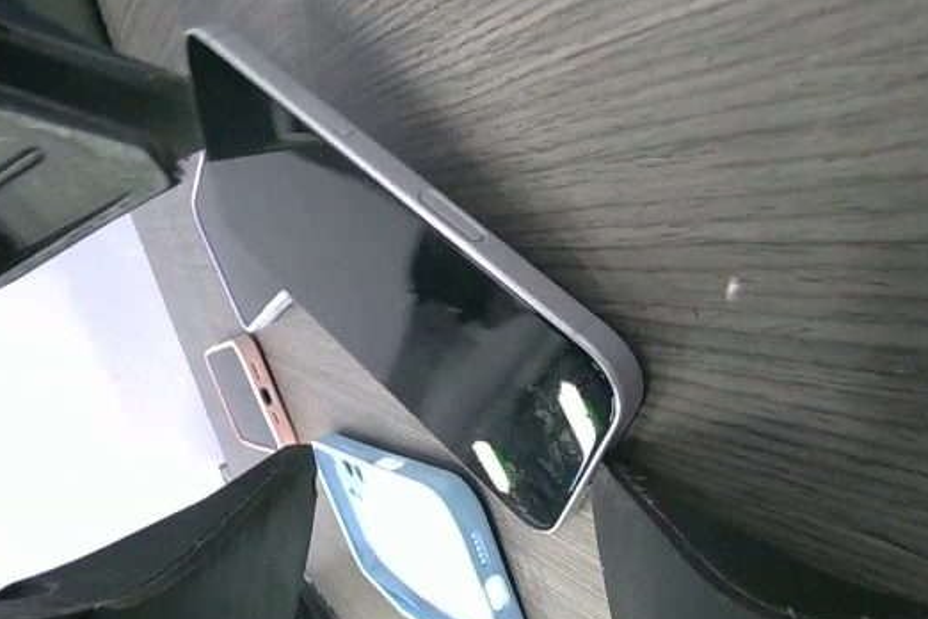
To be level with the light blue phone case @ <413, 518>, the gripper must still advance 2 in.
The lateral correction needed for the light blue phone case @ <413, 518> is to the left.
